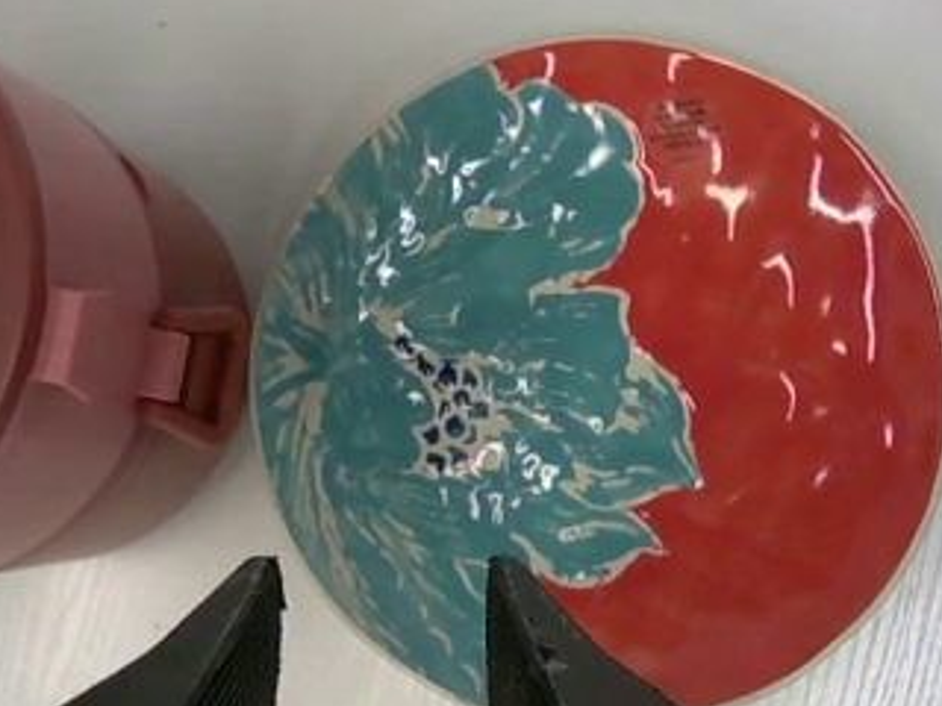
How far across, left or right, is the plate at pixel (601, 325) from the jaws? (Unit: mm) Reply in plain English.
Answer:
For the plate at pixel (601, 325): 68 mm to the right.
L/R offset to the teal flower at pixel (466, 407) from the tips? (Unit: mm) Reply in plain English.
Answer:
For the teal flower at pixel (466, 407): 25 mm to the right.
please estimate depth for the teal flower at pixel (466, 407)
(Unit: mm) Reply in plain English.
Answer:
About 376 mm from the camera.
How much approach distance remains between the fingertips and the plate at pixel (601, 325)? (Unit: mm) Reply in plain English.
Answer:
About 179 mm.
